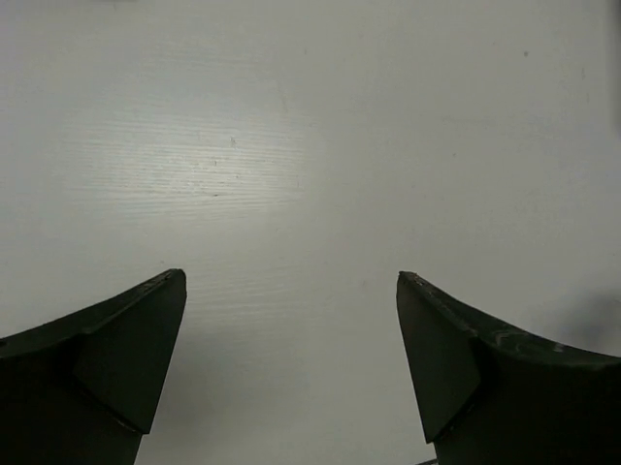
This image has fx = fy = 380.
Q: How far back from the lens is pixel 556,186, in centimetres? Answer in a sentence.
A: Relative to the camera, pixel 556,186 sits at a depth of 49.6 centimetres.
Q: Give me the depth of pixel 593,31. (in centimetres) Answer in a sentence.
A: The estimated depth of pixel 593,31 from the camera is 53.0 centimetres.
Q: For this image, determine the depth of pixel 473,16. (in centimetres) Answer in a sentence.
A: Pixel 473,16 appears at a camera distance of 44.8 centimetres.
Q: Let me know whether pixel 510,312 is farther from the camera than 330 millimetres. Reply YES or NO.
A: YES
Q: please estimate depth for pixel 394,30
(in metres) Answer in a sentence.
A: Relative to the camera, pixel 394,30 sits at a depth of 0.407 metres.
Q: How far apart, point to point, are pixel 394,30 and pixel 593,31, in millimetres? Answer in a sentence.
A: The distance of pixel 394,30 from pixel 593,31 is about 339 millimetres.
